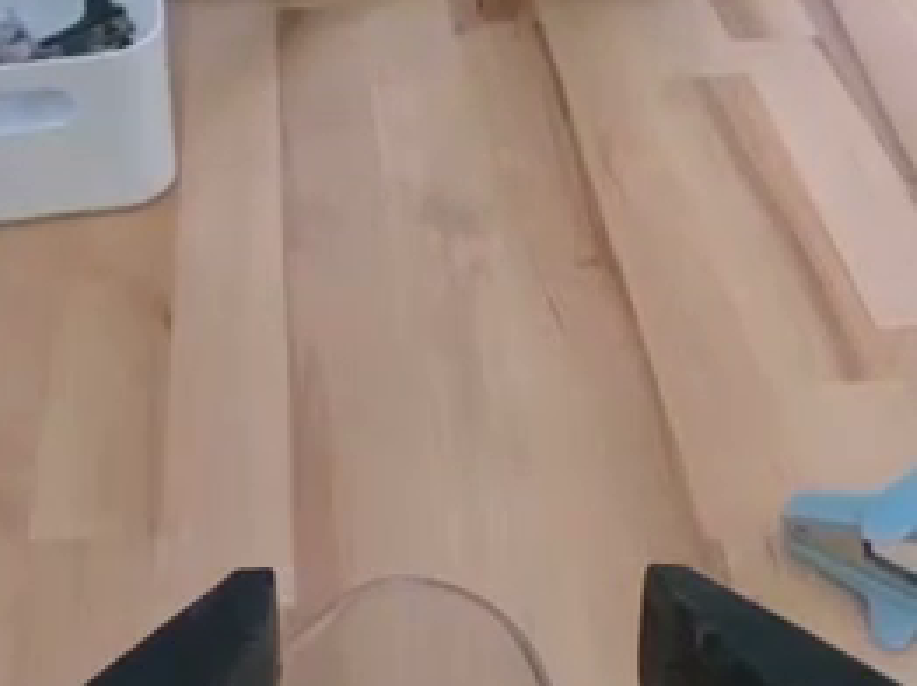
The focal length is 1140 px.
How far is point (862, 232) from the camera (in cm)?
48.3
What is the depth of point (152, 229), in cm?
50.1
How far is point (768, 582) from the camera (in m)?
0.374
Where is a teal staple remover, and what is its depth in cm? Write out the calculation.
Position in the image: (855, 533)
Edge pixels: (862, 493), (900, 649)
Size in the image = √((900 − 862)² + (649 − 493)²) = 161 px
Real size ≈ 5.2 cm
Distance from the camera = focal length × real size / size in the image = 1140 × 5.2 / 161 = 36.8 cm
